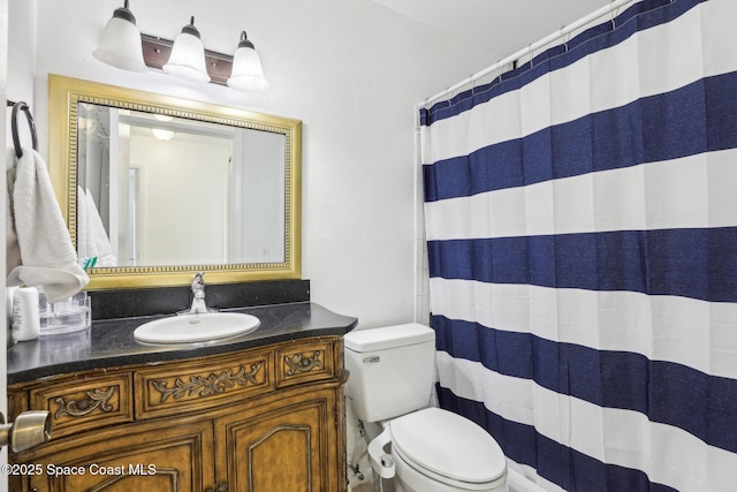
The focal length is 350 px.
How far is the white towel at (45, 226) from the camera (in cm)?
85.3
